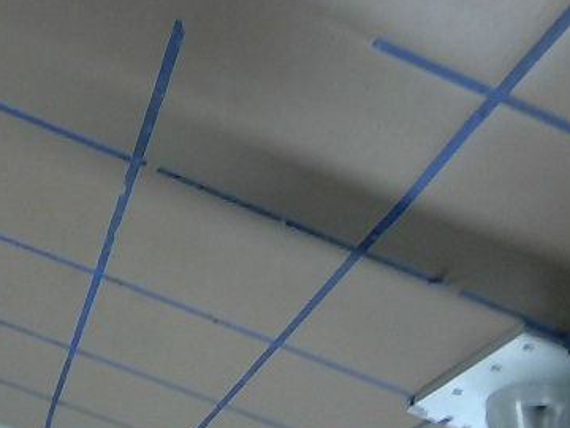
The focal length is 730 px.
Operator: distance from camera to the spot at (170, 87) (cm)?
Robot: 61.2cm
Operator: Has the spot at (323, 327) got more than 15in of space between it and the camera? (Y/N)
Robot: Y
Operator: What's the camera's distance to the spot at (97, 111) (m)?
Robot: 0.651m
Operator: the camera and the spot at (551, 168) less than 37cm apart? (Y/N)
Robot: N
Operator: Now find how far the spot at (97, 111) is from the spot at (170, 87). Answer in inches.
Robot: 3.3in
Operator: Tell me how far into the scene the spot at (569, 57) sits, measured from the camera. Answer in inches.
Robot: 20.3in
